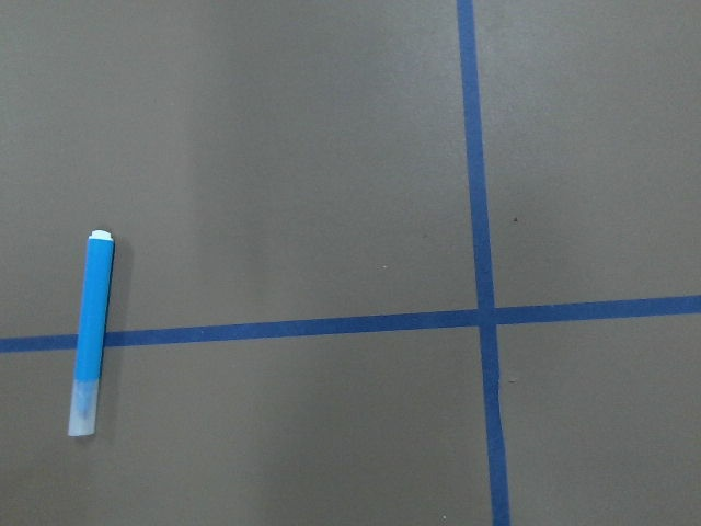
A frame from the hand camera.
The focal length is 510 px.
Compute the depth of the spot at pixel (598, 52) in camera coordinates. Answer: 31.0cm
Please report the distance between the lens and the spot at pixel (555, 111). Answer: 31.1cm
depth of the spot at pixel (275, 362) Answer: 32.3cm
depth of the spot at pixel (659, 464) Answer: 28.4cm
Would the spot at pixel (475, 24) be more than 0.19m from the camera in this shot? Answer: yes
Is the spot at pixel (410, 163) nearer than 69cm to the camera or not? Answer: yes
